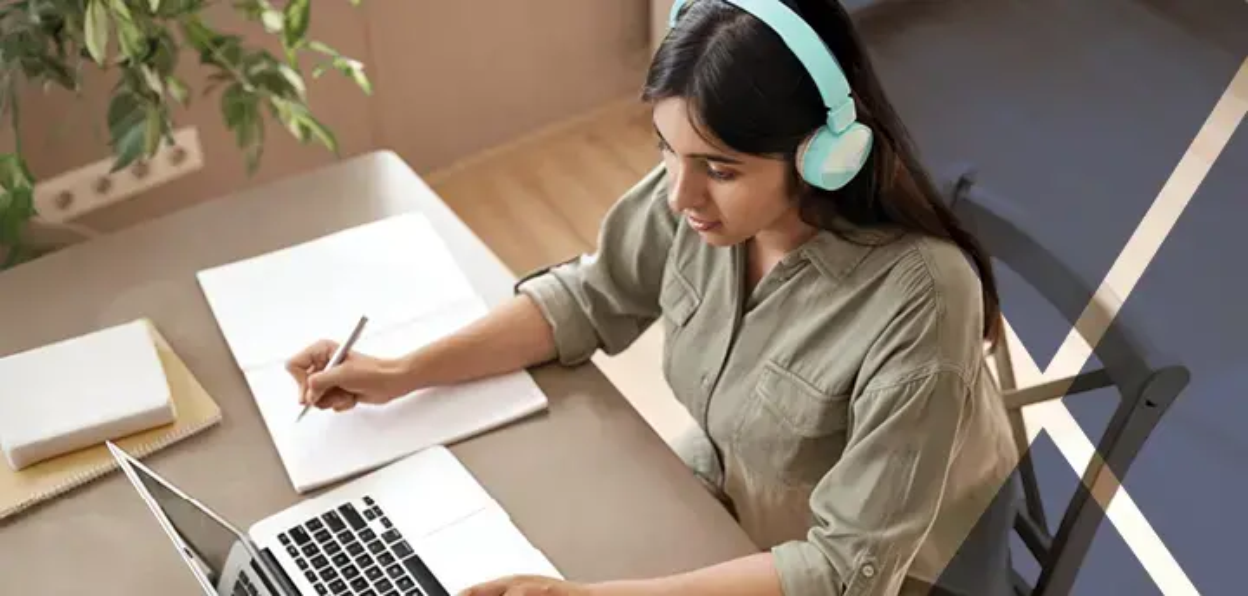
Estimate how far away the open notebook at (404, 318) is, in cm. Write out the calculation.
Opposite edges: (247, 384), (488, 303)
Real size ≈ 26.2 cm
Size in the image = sqrt((488 - 247)^2 + (384 - 303)^2) = 254 px
Focal length ≈ 1280 px
Depth = focal length * real size / size in the image = 1280 * 26.2 / 254 = 132.0 cm
